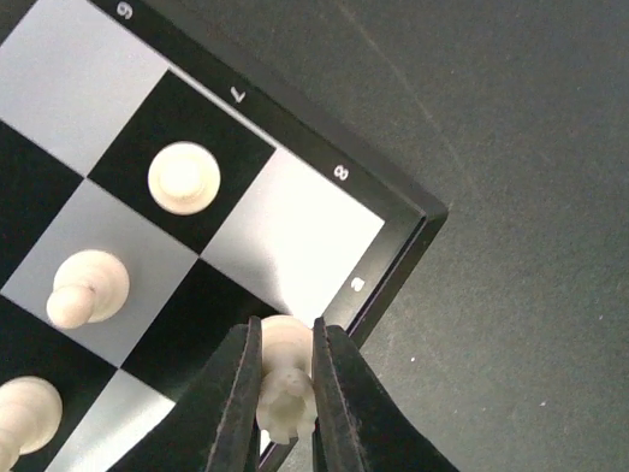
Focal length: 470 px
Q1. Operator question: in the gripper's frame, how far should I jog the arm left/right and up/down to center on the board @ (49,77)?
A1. 0.05 m to the left, 0.05 m up.

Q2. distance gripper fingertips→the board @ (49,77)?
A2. 0.08 m.

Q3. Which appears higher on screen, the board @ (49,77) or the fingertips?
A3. The board @ (49,77).

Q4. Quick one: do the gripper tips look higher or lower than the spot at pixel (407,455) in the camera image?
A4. Higher.

